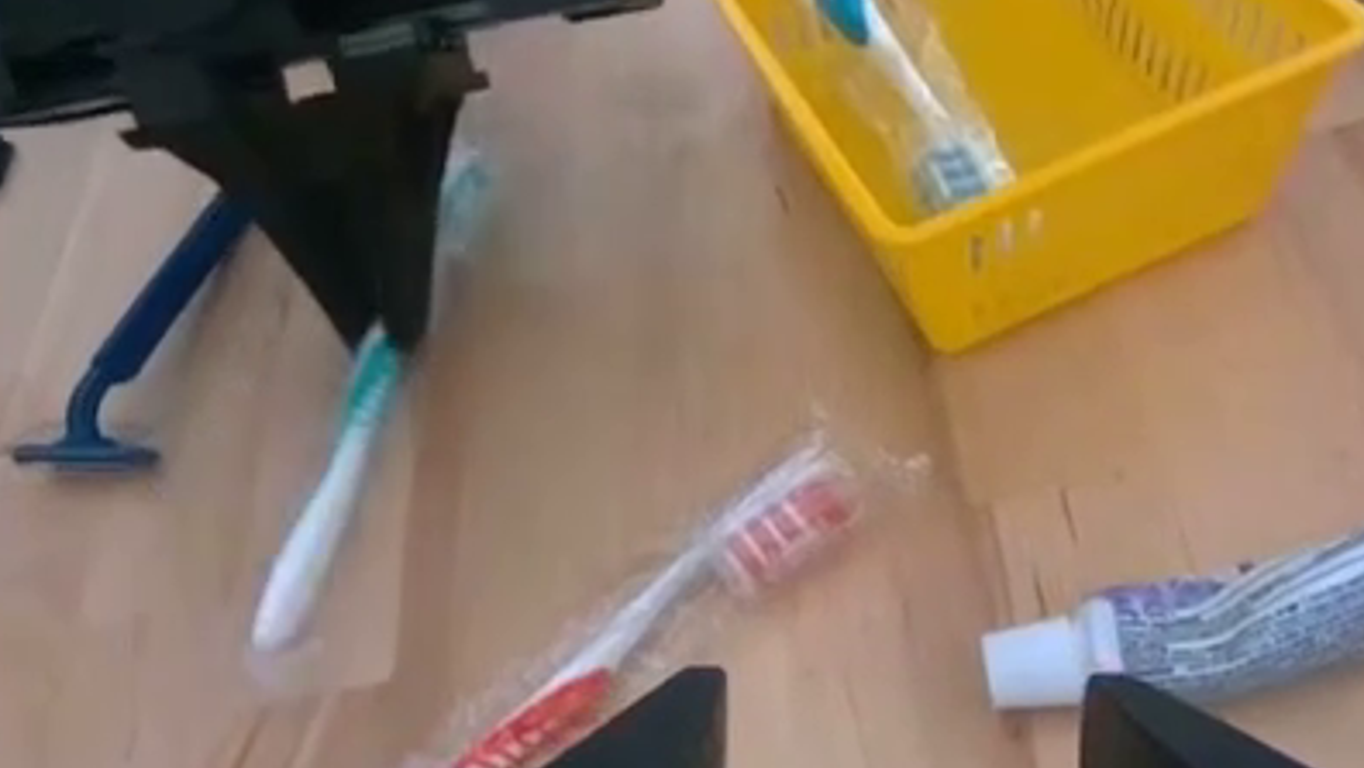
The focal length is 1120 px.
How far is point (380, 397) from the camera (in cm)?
30.8
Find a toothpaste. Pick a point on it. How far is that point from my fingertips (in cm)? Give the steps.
Where the fingertips would meet: at (929, 710), depth ≈ 10.9 cm
Toothpaste: at (1283, 600), depth ≈ 20.5 cm
Forward = object depth - fingertip depth = 20.5 - 10.9 = 9.6 cm
Right of the fingertips ≈ 7.4 cm
Down from the fingertips ≈ -0.4 cm
Distance = √(forward² + right² + down²) = √(9.6² + 7.4² + (-0.4)²) = 12.1 cm
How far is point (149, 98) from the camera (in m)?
0.253
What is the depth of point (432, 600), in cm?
27.1
